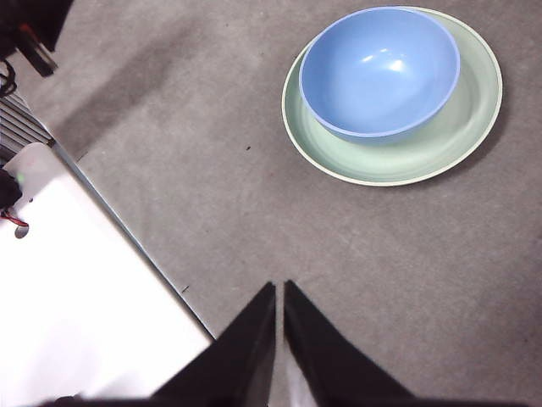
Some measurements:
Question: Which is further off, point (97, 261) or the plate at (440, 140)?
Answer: The more distant is point (97, 261).

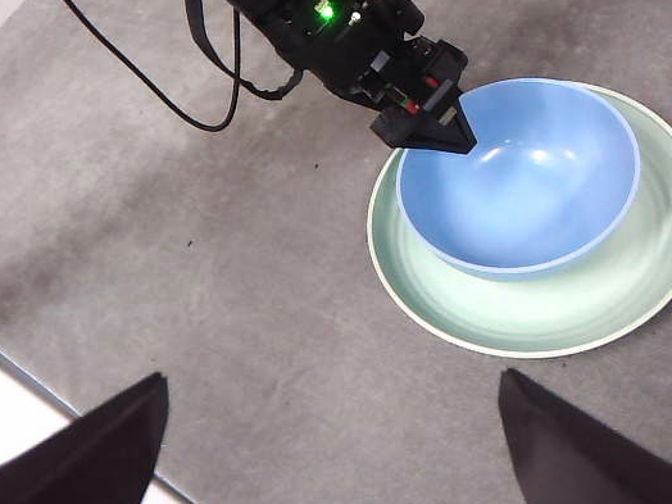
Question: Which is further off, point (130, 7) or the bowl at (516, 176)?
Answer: The more distant is point (130, 7).

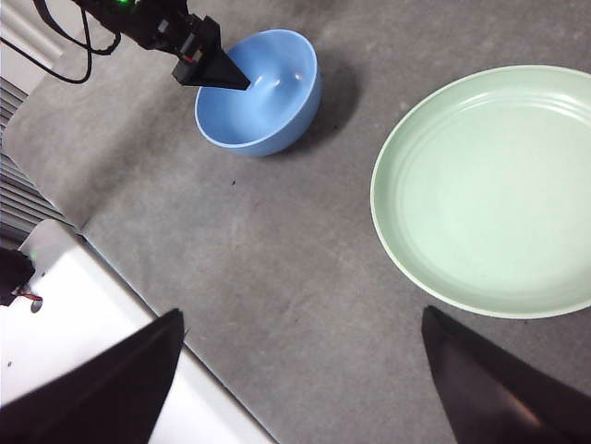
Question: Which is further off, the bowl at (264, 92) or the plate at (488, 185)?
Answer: The more distant is the bowl.

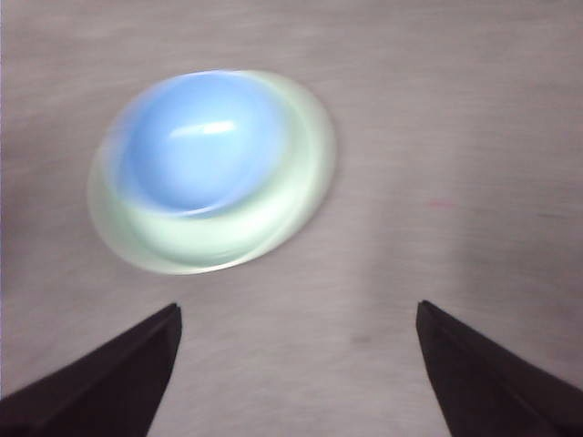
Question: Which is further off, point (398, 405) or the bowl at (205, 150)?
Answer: The more distant is the bowl at (205, 150).

